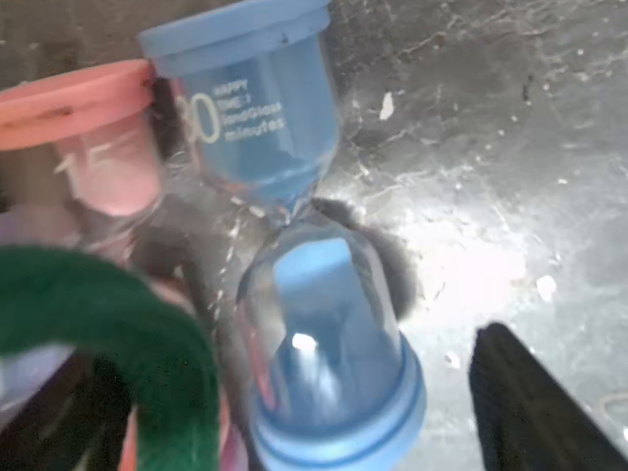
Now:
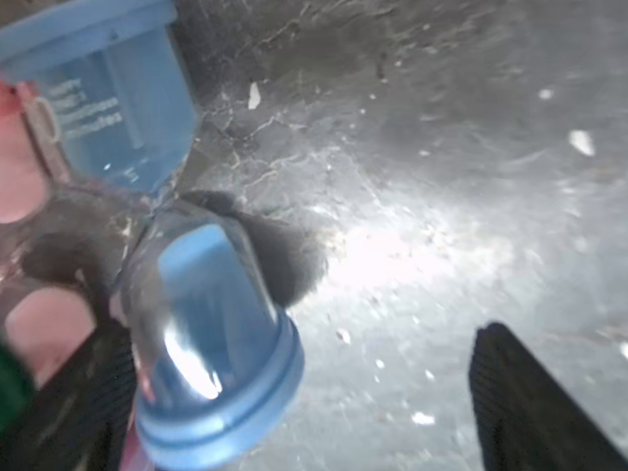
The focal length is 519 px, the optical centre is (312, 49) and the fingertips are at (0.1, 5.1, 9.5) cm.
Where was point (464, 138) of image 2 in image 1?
[607, 170]
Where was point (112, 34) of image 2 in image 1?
[284, 37]
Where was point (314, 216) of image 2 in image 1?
[436, 235]
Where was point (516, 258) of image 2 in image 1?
out of view
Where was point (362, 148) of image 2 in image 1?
[496, 170]
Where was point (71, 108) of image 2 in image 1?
[235, 109]
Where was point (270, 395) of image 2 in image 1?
[398, 430]
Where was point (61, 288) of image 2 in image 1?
[162, 284]
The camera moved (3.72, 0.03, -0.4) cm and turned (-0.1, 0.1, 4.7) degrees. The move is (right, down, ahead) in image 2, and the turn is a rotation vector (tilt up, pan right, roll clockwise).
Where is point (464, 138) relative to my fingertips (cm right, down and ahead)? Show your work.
In image 1: (607, 170)
Lens distortion: small
Without the rotation = (607, 170) rotated by (0.1, -0.1, -4.7) degrees = (615, 144)
Disparity in x = 615 - 464 = 151 px
Pixels from centre = 615 - 312 = 303 px
Depth = (focal length * move right - pixels from centre * move ahead) / disparity = (519 * 3.72 - 303 * (-0.4)) / 151 = (1930.68 - (-121.2)) / 151 = 2051.88 / 151 = 13.6 cm
Right of the camera = (x - centre x) * depth / focal length = (464 - 312) * 13.6 / 519 = 4.0 cm
Down from the camera = (y - centre y) * depth / focal length = (138 - 49) * 13.6 / 519 = 2.3 cm
From the fingertips = (right, down, depth) - fingertips = (4.0, 2.3, 13.6) - (0.1, 5.1, 9.5) = (3.9, -2.8, 4.1) cm
Between the fingers? no
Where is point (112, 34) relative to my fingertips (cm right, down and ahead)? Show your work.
In image 1: (284, 37)
Lens distortion: small
Without the rotation = (284, 37) rotated by (0.1, -0.1, -4.7) degrees = (282, 38)
Disparity in x = 282 - 112 = 170 px
Pixels from centre = 282 - 312 = -30 px
Depth = (focal length * move right - pixels from centre * move ahead) / disparity = (519 * 3.72 - (-30) * (-0.4)) / 170 = (1930.68 - 12) / 170 = 1918.68 / 170 = 11.3 cm
Right of the camera = (x - centre x) * depth / focal length = (112 - 312) * 11.3 / 519 = -4.4 cm
Down from the camera = (y - centre y) * depth / focal length = (34 - 49) * 11.3 / 519 = -0.3 cm
From the fingertips = (right, down, depth) - fingertips = (-4.4, -0.3, 11.3) - (0.1, 5.1, 9.5) = (-4.5, -5.4, 1.8) cm
Between the fingers? no
